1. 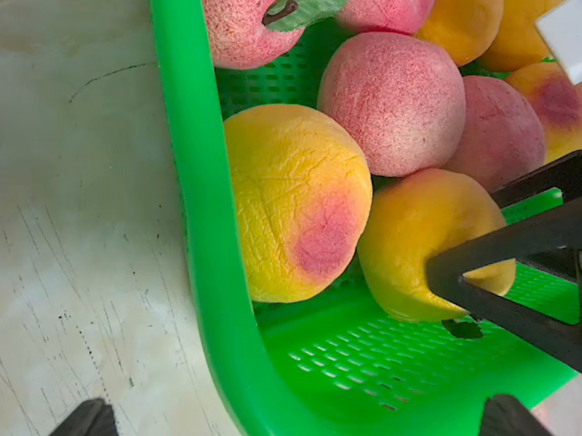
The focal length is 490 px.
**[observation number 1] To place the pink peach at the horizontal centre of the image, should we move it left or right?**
left

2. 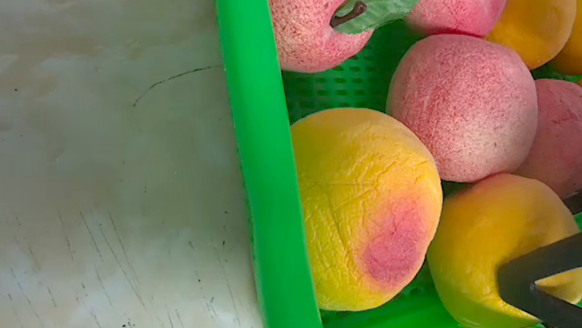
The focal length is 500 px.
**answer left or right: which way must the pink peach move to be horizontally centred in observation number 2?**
left

